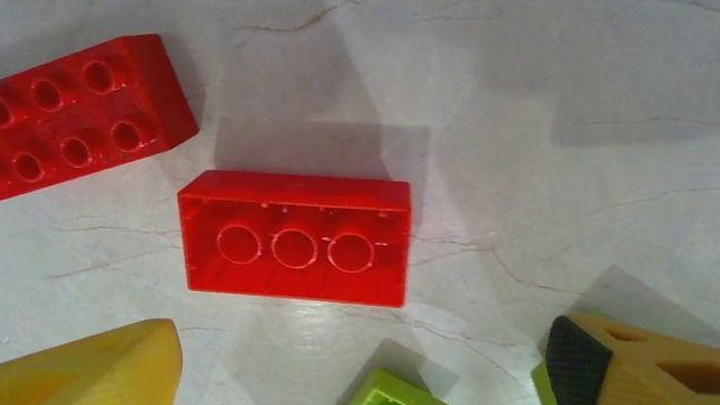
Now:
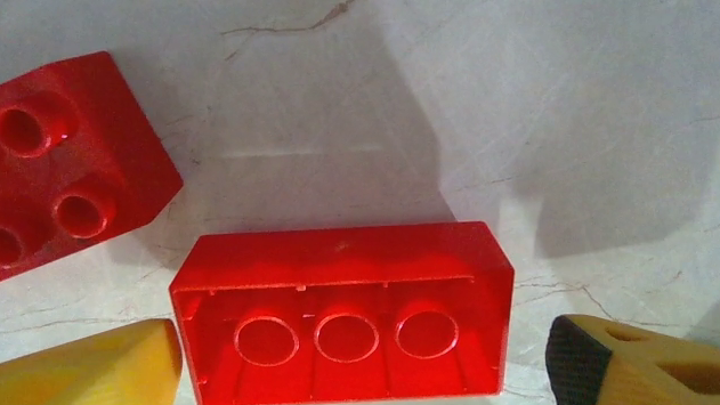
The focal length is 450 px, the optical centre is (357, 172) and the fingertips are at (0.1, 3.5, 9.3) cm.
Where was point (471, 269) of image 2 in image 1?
[380, 204]
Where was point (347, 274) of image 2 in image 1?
[296, 198]
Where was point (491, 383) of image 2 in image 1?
[397, 297]
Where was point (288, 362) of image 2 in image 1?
[253, 262]
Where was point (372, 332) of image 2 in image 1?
[312, 245]
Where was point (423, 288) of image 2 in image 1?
[351, 218]
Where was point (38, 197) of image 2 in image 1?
[102, 121]
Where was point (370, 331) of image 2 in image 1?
[310, 245]
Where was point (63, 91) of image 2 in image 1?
[127, 56]
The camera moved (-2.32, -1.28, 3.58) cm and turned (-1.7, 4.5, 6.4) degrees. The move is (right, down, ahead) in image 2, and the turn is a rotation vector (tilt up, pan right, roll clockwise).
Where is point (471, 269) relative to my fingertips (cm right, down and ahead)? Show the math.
In image 1: (380, 204)
Lens distortion: small
Without the rotation = (380, 204) rotated by (1.7, -4.5, -6.4) degrees = (347, 190)
Shift in x = 347 - 471 = -124 px
Pixels from centre = 347 - 357 = -10 px
Depth = (focal length * move right - pixels from centre * move ahead) / shift = (450 * (-2.32) - (-10) * 3.58) / (-124) = (-1044 - (-35.8)) / (-124) = -1008.2 / (-124) = 8.1 cm
Right of the camera = (x - centre x) * depth / focal length = (471 - 357) * 8.1 / 450 = 2.1 cm
Down from the camera = (y - centre y) * depth / focal length = (269 - 172) * 8.1 / 450 = 1.7 cm
From the fingertips = (right, down, depth) - fingertips = (2.1, 1.7, 8.1) - (0.1, 3.5, 9.3) = (2.0, -1.8, -1.2) cm
Between the fingers? no
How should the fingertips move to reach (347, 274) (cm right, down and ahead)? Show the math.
In image 1: (296, 198)
Lens distortion: small
Without the rotation = (296, 198) rotated by (1.7, -4.5, -6.4) degrees = (262, 194)
Shift in x = 262 - 347 = -85 px
Pixels from centre = 262 - 357 = -95 px
Depth = (focal length * move right - pixels from centre * move ahead) / shift = (450 * (-2.32) - (-95) * 3.58) / (-85) = (-1044 - (-340.1)) / (-85) = -703.9 / (-85) = 8.3 cm
Right of the camera = (x - centre x) * depth / focal length = (347 - 357) * 8.3 / 450 = -0.2 cm
Down from the camera = (y - centre y) * depth / focal length = (274 - 172) * 8.3 / 450 = 1.9 cm
From the fingertips = (right, down, depth) - fingertips = (-0.2, 1.9, 8.3) - (0.1, 3.5, 9.3) = (-0.3, -1.6, -1.0) cm
Between the fingers? no
